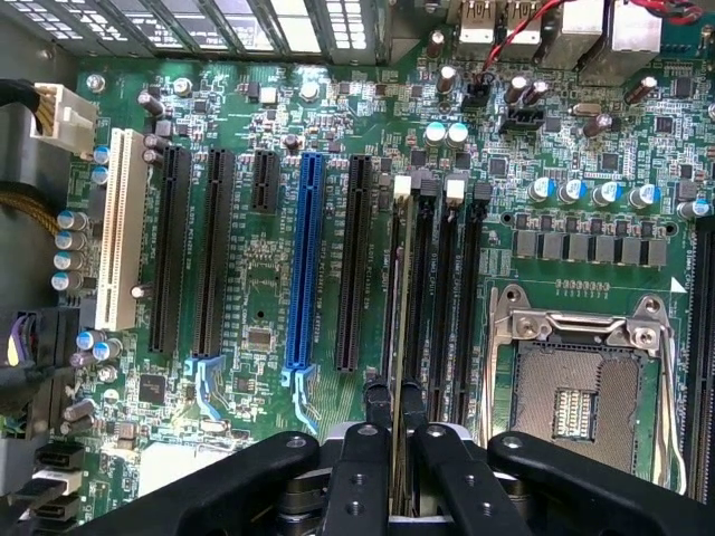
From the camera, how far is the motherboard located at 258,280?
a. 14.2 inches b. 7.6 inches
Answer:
b
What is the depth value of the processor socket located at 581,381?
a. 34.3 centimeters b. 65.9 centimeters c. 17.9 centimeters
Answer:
c
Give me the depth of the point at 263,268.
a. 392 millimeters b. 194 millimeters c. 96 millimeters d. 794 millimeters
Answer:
b
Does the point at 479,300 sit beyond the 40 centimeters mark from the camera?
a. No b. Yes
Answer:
a
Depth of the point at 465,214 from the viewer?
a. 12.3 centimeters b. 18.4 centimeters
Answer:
b
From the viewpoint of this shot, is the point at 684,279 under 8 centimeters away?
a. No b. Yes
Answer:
a
